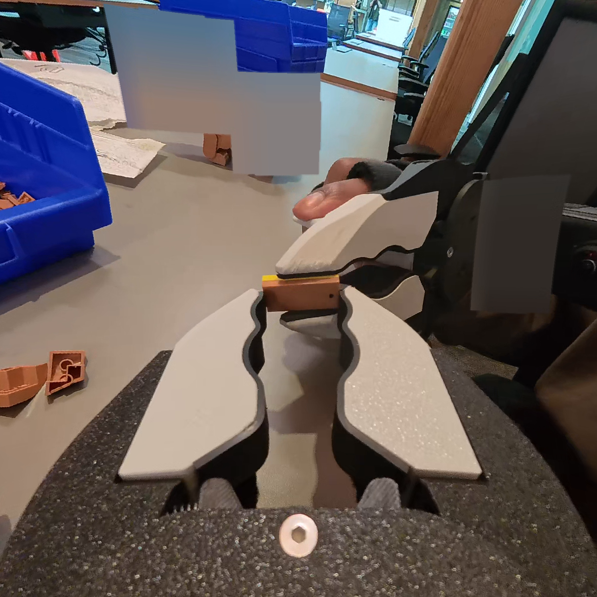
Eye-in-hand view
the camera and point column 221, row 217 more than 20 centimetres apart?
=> yes
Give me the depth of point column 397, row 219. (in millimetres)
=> approximately 149 millimetres
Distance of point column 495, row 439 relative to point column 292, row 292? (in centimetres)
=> approximately 8.5 centimetres
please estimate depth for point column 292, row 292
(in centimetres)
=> approximately 13.2 centimetres
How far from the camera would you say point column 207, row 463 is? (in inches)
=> approximately 2.5 inches
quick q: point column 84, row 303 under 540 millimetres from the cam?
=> yes
